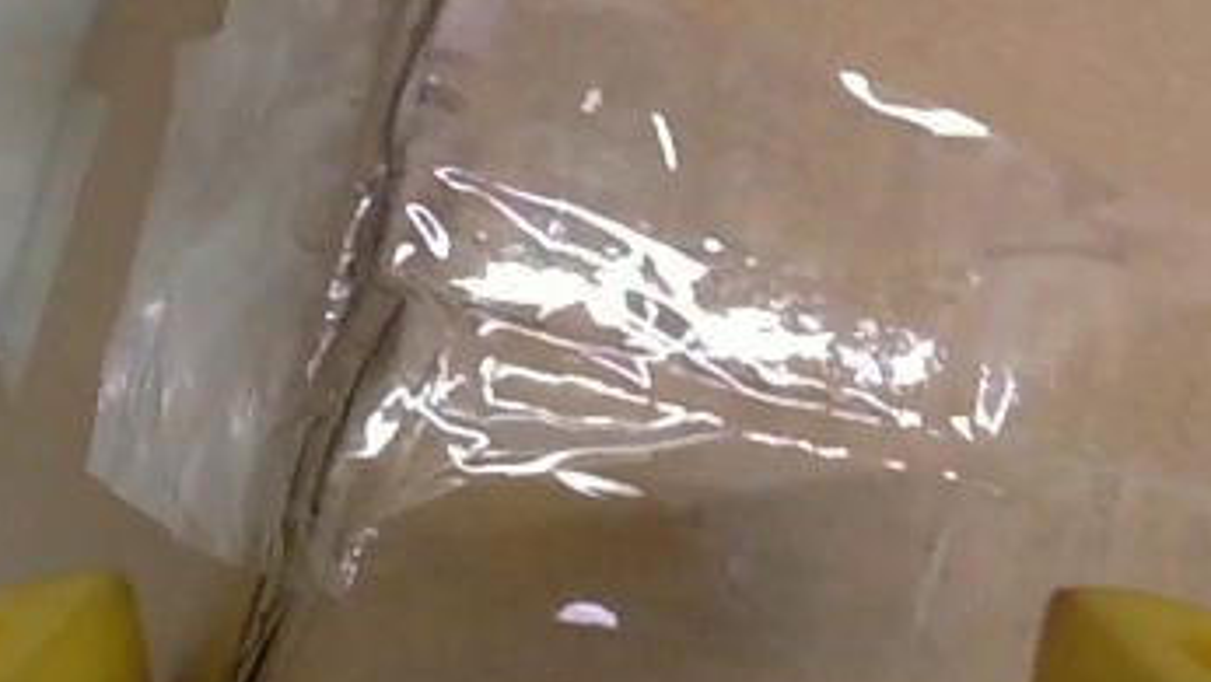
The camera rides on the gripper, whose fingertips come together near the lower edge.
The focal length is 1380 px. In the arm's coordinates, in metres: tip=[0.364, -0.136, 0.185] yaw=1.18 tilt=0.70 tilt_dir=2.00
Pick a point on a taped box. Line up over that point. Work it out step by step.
Taped box: at (761, 173)
Going straight down, the gripper lands at: (560, 633)
Gap right in the picture: about 0.017 m
Gap up in the picture: about 0.033 m
Picture right, in the arm's axes = (cos(yaw), sin(yaw)) = (cos(1.18), sin(1.18)) = (0.381, 0.925)
Picture up, in the arm's axes = (-sin(yaw), cos(yaw)) = (-0.925, 0.381)
Move = gap right * picture right + gap up * picture up = 0.017 * (0.381, 0.925) + 0.033 * (-0.925, 0.381) = (-0.024, 0.028) m
Target = tip + move = (0.364, -0.136) + (-0.024, 0.028) = (0.340, -0.108) m
Length of the move = sqrt((-0.024)^2 + 0.028^2) = 0.037 m
Already lined up (within 0.02 m)? 0.037 >= 0.02, so no
